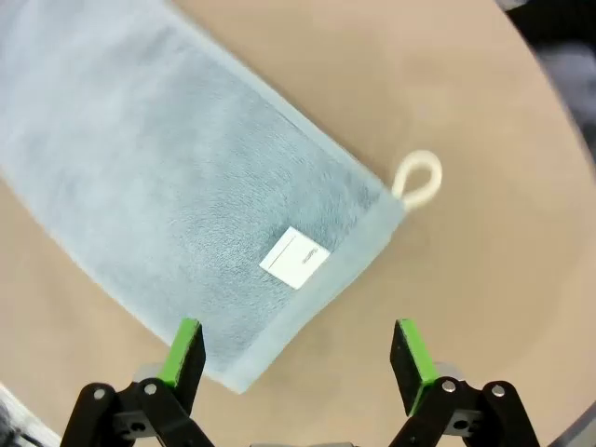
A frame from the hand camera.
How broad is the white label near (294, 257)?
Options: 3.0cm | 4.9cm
3.0cm
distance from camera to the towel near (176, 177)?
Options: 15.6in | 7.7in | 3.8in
7.7in
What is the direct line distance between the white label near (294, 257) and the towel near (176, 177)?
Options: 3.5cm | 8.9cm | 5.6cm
8.9cm
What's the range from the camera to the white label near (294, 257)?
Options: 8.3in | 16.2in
8.3in
